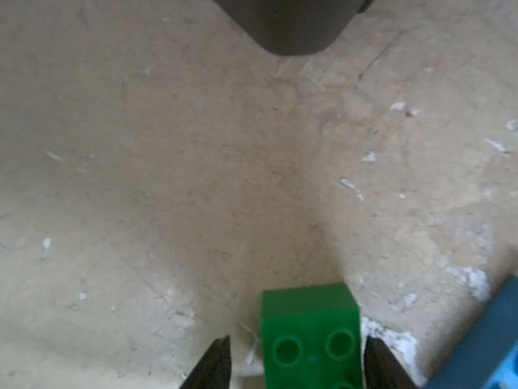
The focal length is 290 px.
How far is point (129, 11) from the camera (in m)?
0.095
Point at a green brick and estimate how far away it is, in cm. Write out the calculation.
Position in the image: (311, 350)
Edges: (263, 356), (361, 347)
Size in pixels = sqrt((361 - 263)**2 + (356 - 347)**2) = 98 px
Physical size ~ 3.0 cm
Distance from the camera = focal length * physical size / size in pixels = 290 * 3.0 / 98 = 8.9 cm
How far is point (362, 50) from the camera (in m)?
0.104
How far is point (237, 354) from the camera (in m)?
0.110
